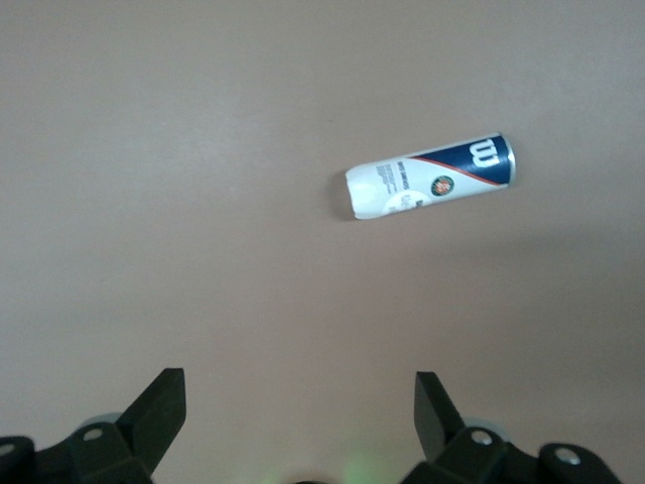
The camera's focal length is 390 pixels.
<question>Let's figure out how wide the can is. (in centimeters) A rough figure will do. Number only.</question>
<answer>7</answer>
